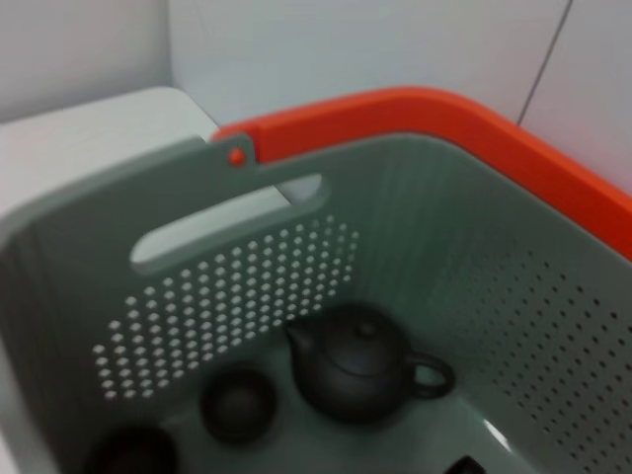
Q: Depth of the spot at pixel x=469, y=196 from the viewer, in m? Roughly is fine.
A: It's 0.33m away.
Q: What's the z-distance of the bin @ x=248, y=286 from the camera, in m? Roughly is fine.
A: The bin @ x=248, y=286 sits about 0.34m away.
Q: What is the Euclidean distance between the bin @ x=248, y=286 and the dark teapot @ x=360, y=364, in m? Roughly is fine.
A: Best guess: 0.08m.
